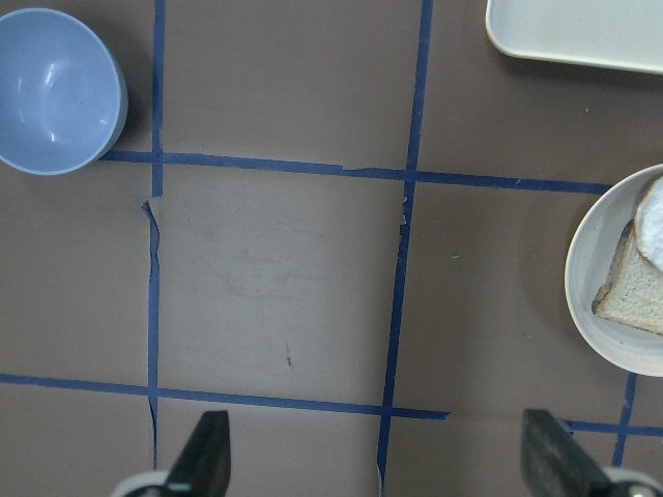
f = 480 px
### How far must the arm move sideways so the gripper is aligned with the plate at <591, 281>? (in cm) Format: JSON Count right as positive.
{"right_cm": 22.8}

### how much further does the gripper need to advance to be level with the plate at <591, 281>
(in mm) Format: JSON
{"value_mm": 298}

